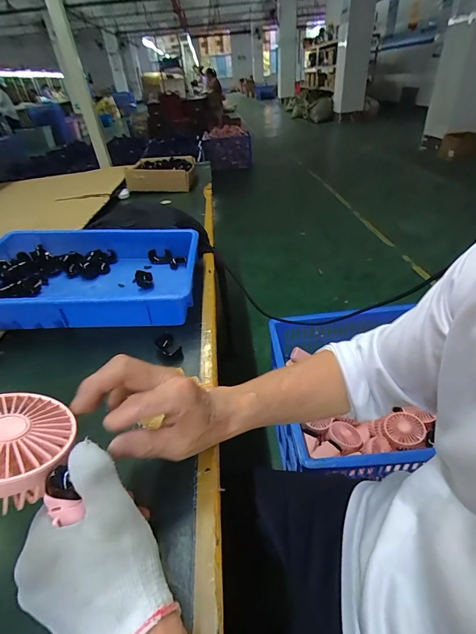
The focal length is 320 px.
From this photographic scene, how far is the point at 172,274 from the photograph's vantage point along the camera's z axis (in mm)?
611

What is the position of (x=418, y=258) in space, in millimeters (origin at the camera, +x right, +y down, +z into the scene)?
(1157, -376, 2047)

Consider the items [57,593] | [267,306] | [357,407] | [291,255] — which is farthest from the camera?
[291,255]

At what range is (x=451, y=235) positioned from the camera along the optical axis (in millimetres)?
2021

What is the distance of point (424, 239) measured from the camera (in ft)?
6.909

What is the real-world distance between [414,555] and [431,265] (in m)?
2.047

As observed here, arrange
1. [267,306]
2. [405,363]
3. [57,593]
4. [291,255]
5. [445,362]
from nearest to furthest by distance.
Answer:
1. [57,593]
2. [445,362]
3. [405,363]
4. [267,306]
5. [291,255]

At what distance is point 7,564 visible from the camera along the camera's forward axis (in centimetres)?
25.9

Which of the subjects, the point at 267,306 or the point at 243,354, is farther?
the point at 267,306

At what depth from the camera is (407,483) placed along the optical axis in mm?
365

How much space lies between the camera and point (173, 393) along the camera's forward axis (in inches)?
10.18

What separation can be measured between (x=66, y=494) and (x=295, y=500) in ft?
1.287

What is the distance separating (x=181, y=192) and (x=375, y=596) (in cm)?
101.6

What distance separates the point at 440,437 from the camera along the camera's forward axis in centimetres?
31.5

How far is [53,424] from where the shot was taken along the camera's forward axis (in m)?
0.248

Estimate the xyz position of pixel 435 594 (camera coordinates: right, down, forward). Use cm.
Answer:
(16.8, 23.6, 27.2)

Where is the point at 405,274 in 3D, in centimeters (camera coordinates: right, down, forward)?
(95.4, -24.4, 182.0)

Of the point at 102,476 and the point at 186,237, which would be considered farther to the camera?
the point at 186,237

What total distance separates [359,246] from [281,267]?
56.2cm

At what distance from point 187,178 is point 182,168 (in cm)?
6.7

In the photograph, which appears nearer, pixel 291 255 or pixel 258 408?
pixel 258 408

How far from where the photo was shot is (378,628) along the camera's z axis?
0.295 meters

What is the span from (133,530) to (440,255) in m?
2.288
